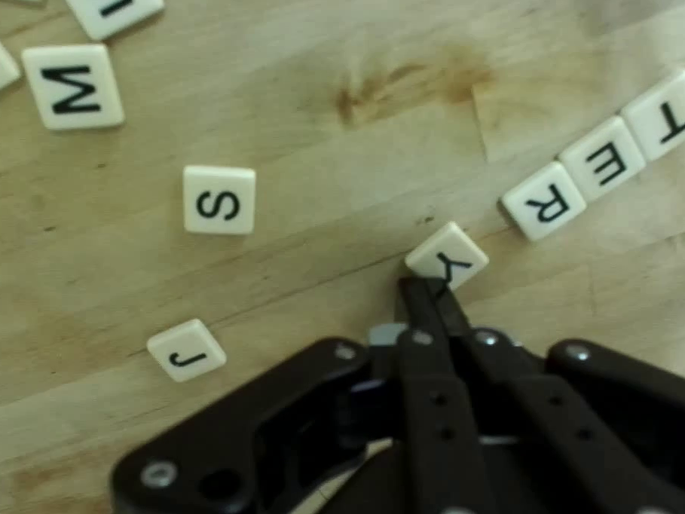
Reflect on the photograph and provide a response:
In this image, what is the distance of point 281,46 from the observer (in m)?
0.133

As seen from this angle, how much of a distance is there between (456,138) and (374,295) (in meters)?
0.055

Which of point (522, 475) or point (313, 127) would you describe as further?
point (313, 127)

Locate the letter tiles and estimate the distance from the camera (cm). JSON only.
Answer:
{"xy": [218, 200], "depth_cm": 14.7}

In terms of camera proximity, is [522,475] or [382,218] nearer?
[522,475]

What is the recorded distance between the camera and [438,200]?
0.161m

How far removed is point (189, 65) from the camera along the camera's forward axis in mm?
132

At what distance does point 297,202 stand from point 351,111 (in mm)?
29

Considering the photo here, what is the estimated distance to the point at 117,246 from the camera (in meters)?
0.156

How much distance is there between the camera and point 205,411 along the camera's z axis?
0.327 feet

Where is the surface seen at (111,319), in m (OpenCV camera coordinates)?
(-0.072, 0.019, 0.168)

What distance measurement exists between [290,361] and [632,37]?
0.386ft

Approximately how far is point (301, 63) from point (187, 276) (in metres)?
0.070

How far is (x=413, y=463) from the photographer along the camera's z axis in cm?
7.9

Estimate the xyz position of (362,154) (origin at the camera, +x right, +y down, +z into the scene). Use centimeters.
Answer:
(0.5, -2.8, 15.1)

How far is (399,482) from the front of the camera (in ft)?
0.280

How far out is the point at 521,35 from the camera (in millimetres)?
140

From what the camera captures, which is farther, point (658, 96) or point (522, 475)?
point (658, 96)
